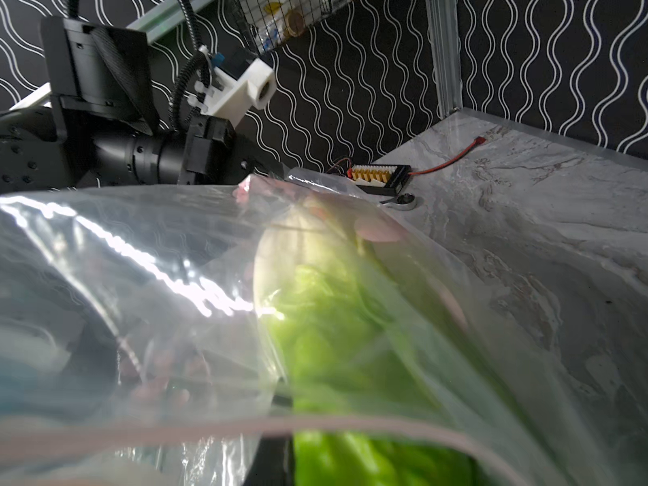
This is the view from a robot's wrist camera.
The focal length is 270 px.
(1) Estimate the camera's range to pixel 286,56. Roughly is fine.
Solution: ~51 centimetres
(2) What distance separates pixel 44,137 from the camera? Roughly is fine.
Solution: ~20 centimetres
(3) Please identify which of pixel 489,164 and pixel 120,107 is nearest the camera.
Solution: Pixel 120,107
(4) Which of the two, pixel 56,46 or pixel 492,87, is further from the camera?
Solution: Pixel 492,87
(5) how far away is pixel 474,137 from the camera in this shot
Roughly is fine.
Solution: ~54 centimetres
